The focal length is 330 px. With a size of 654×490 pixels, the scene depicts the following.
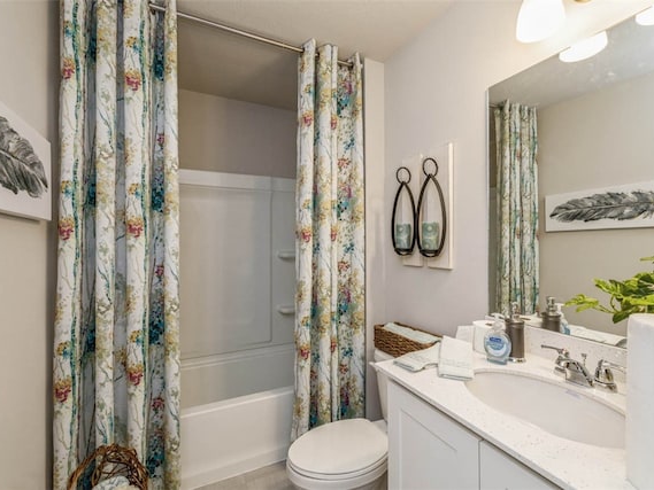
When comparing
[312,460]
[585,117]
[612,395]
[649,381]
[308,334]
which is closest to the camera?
[649,381]

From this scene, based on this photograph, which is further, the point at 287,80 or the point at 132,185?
the point at 287,80

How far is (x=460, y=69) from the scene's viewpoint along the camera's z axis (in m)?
1.55

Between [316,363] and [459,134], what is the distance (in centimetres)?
146

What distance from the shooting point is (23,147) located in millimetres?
1088

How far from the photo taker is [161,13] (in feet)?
5.48

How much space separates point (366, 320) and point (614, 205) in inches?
53.3

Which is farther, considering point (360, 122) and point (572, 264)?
point (360, 122)

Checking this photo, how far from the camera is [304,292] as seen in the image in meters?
1.84

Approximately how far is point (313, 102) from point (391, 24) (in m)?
0.58

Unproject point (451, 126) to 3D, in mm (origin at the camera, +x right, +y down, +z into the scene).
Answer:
(616, -584, 1598)

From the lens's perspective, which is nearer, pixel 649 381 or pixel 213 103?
pixel 649 381

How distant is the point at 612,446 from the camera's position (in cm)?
82

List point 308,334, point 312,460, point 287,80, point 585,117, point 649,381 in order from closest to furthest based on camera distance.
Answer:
point 649,381 → point 585,117 → point 312,460 → point 308,334 → point 287,80

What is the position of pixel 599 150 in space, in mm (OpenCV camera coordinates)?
(880, -303, 1025)

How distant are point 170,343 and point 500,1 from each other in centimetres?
211

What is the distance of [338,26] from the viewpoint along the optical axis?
1.76 m

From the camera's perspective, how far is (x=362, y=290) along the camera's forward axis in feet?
6.50

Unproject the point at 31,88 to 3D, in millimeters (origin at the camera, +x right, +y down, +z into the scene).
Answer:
(-1091, -579, 1252)

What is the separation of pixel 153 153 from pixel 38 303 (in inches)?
31.6

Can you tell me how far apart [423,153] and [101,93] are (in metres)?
1.54

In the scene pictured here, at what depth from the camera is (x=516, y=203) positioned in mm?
1292

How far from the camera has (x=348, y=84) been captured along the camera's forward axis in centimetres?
206
